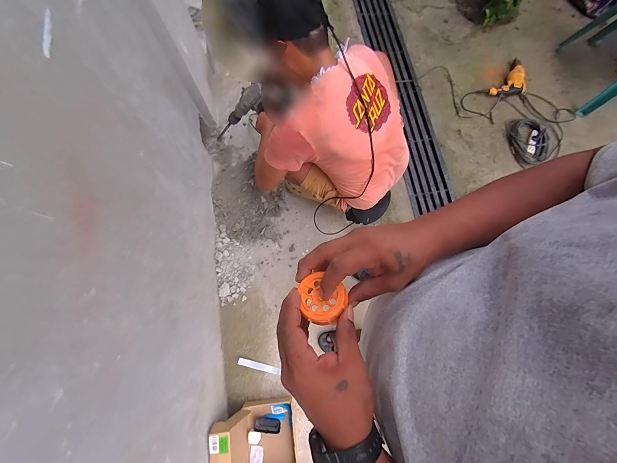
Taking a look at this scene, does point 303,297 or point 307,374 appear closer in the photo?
point 307,374

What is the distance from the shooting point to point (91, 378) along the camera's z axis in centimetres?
48.4

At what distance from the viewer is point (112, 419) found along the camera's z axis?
0.516 metres

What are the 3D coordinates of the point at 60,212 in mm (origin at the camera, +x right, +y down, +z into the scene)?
(-437, -34, 472)

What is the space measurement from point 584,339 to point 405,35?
2.060 metres

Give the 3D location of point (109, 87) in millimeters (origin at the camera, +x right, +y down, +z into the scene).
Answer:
(-483, -349, 650)

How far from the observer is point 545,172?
0.322 m

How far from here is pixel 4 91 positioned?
0.398 meters

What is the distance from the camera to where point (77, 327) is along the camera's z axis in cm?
46.5

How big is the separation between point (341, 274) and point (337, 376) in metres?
0.096

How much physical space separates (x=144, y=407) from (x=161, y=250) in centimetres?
39.3

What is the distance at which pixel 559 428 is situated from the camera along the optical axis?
15.7cm

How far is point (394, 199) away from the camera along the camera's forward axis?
4.630 ft

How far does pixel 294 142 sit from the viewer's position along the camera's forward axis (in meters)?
0.827

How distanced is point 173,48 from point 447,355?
4.207ft

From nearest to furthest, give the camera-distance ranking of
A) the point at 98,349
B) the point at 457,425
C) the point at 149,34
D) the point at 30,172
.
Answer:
the point at 457,425 < the point at 30,172 < the point at 98,349 < the point at 149,34

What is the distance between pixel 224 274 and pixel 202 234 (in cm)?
22.7

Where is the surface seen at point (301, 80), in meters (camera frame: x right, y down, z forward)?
(-0.027, -0.601, 1.066)

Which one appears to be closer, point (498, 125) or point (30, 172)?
point (30, 172)

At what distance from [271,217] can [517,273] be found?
1194 millimetres

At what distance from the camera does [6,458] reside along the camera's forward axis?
0.340 metres

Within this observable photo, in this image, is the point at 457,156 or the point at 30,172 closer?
the point at 30,172

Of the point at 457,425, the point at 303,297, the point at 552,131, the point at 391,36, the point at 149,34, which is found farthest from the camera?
the point at 391,36
